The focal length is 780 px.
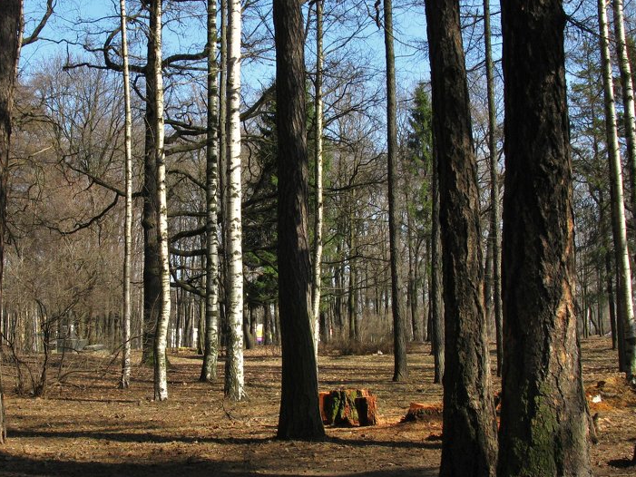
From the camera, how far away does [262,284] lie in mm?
38421

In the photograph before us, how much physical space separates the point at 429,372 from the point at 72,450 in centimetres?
1284

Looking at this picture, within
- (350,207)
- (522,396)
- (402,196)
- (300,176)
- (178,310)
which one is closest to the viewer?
(522,396)

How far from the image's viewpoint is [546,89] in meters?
5.24

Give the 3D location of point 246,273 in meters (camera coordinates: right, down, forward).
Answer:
(-3.31, 1.61, 35.61)

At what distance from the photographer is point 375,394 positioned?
51.5ft

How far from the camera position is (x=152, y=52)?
1875 centimetres

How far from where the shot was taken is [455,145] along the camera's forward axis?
6.72 meters

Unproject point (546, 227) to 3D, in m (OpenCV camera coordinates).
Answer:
(1.49, -0.07, 5.22)

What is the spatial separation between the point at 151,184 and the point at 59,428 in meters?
9.89

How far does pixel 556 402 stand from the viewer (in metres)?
5.17

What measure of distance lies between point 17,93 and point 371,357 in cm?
1558

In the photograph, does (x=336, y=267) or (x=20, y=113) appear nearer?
(x=20, y=113)

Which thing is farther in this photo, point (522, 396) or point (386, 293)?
point (386, 293)

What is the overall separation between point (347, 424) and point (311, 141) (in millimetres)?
14261

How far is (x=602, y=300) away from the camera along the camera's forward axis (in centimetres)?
4777

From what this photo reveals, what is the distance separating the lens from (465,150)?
6724 mm

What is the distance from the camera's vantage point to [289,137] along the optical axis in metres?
10.4

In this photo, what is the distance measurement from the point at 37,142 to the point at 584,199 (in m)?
24.4

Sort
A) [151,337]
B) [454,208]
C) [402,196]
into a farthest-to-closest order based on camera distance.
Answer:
1. [402,196]
2. [151,337]
3. [454,208]

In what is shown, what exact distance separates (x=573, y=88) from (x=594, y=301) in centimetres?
2629

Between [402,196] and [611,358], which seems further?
[402,196]

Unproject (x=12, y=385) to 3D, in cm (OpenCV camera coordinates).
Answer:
(-741, 358, 1833)
